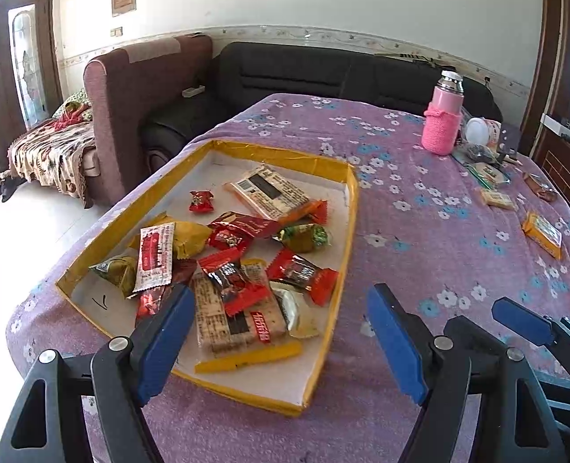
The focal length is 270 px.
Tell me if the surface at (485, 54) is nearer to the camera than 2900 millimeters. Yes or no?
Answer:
Yes
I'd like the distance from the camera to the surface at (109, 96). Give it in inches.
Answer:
38.4 inches
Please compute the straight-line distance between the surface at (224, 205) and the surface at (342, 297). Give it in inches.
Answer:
7.3 inches
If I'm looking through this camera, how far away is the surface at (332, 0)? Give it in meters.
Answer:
1.269 meters
